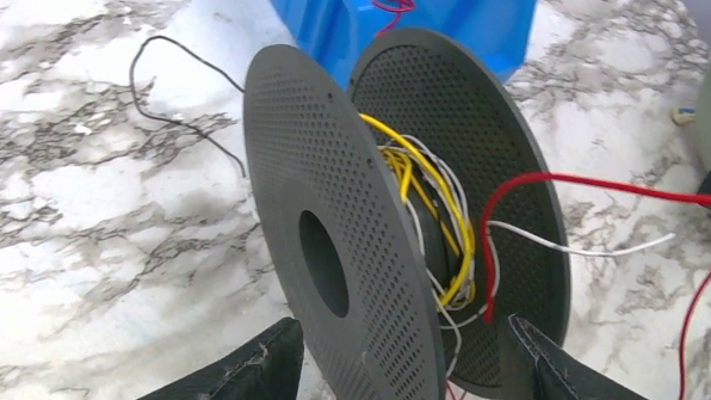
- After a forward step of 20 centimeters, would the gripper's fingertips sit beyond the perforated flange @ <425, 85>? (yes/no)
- yes
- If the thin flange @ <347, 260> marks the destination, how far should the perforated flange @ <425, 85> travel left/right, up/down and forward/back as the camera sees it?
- left: 3.2 centimeters, then down: 8.0 centimeters, then back: 2.5 centimeters
